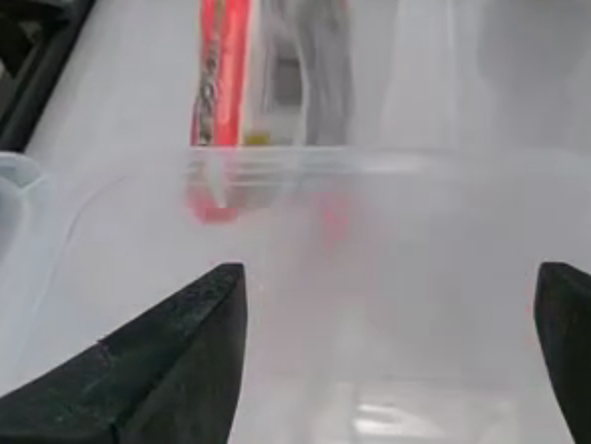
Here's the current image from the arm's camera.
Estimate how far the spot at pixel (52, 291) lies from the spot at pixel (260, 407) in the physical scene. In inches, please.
Somewhere around 5.7 in.
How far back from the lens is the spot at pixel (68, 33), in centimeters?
The depth is 49.3 cm.
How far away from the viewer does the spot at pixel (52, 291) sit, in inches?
It's roughly 8.0 in from the lens.
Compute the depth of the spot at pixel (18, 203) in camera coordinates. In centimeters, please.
I'd say 21.2 cm.
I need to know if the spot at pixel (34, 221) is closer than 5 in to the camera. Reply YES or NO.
NO
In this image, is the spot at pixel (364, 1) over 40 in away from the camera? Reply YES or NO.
NO
